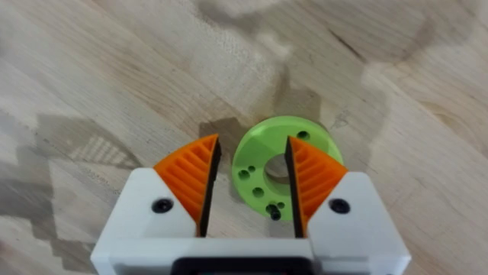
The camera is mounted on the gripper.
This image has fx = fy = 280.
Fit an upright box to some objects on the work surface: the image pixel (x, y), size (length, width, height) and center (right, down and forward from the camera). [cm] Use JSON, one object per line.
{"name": "green plastic disc", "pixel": [266, 140], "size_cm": [8.6, 7.0, 2.1], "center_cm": [2.8, 1.9, 22.8]}

